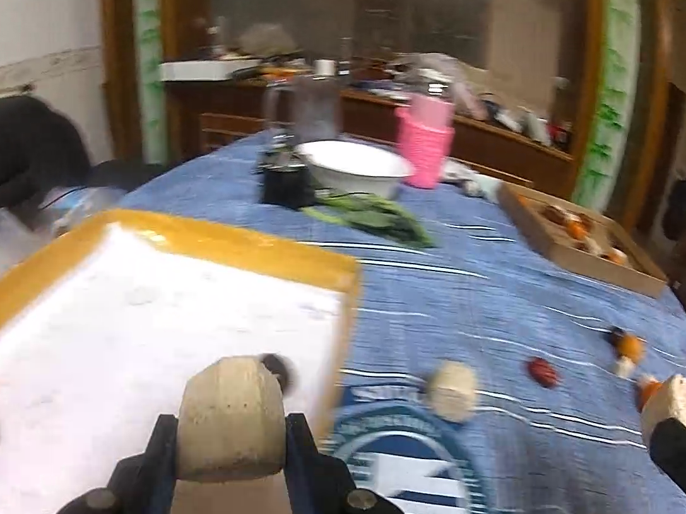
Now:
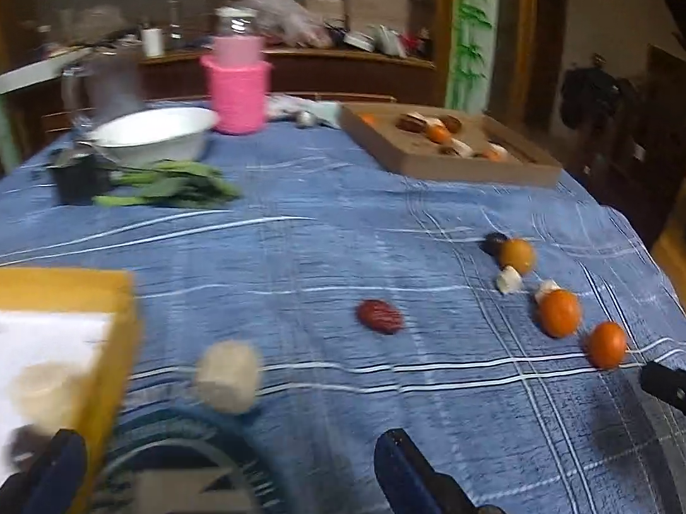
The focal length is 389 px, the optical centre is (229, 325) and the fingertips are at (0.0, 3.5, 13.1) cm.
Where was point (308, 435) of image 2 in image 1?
[502, 448]
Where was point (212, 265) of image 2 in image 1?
[418, 298]
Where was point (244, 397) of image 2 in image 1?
[467, 408]
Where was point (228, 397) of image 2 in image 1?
[459, 404]
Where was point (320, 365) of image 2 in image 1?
[507, 398]
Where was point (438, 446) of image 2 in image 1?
[576, 476]
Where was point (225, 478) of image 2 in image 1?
[445, 470]
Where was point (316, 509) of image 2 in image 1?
[506, 503]
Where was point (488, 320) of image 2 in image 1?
[607, 395]
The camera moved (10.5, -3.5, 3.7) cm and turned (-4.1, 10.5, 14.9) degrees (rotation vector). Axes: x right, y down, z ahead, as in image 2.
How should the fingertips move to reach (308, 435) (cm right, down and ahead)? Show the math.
Match in image 1: (502, 448)
Lens distortion: too large to triangulate
Depth ≈ 18.8 cm
Right of the camera ≈ 4.0 cm
Down from the camera ≈ 5.6 cm
Offset = (right, down, depth) - fingertips = (4.0, 5.6, 18.8) - (0.0, 3.5, 13.1) = (4.0, 2.1, 5.7) cm
Would the fingertips close on that exact spot? no
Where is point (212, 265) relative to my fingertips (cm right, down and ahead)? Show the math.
Match in image 1: (418, 298)
Lens distortion: too large to triangulate
Depth ≈ 28.8 cm
Right of the camera = (x - centre x) · depth / focal length = (212 - 229) · 28.8 / 389 = -1.3 cm
Down from the camera = (y - centre y) · depth / focal length = (265 - 325) · 28.8 / 389 = -4.4 cm
Offset = (right, down, depth) - fingertips = (-1.3, -4.4, 28.8) - (0.0, 3.5, 13.1) = (-1.3, -7.9, 15.7) cm
Would the fingertips close on that exact spot? no
